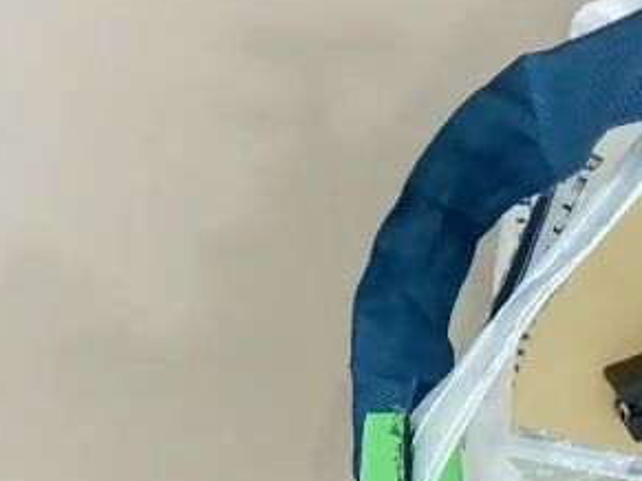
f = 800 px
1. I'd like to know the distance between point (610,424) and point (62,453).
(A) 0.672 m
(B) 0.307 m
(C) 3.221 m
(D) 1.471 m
(B) 0.307 m
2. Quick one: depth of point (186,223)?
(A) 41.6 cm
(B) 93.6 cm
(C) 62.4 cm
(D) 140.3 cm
(A) 41.6 cm
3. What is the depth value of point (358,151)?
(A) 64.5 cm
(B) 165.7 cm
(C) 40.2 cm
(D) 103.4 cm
(C) 40.2 cm
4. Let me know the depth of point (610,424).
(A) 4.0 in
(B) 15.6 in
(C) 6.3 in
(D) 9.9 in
(B) 15.6 in
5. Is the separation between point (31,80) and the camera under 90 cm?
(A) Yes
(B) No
(A) Yes
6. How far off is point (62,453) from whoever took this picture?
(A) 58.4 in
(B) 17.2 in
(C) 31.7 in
(B) 17.2 in
